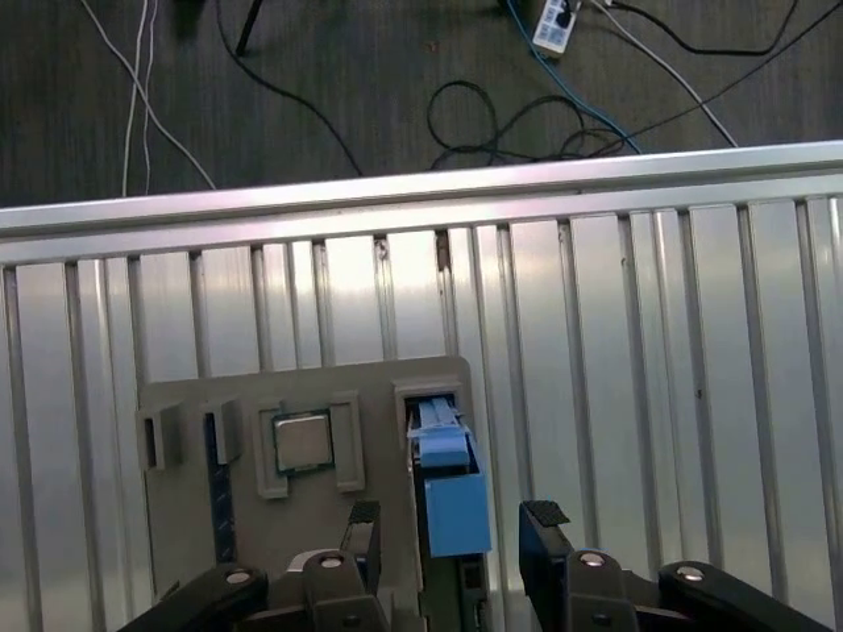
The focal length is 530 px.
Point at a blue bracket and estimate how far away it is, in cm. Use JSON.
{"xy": [449, 468], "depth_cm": 18.0}
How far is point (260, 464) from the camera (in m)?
0.316
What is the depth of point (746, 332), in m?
0.341
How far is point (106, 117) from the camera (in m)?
1.179
